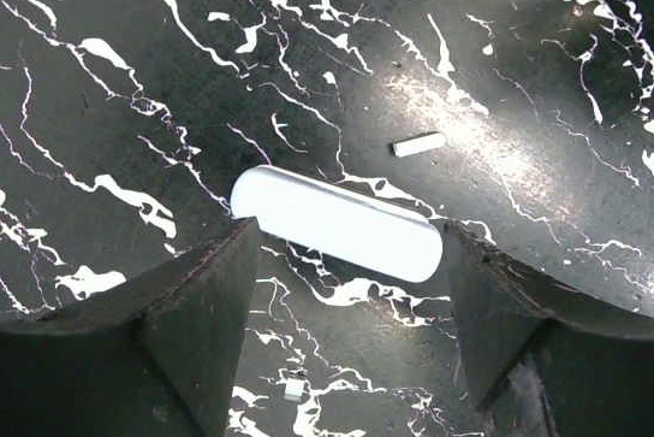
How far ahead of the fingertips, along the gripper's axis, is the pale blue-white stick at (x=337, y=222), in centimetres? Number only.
4.3
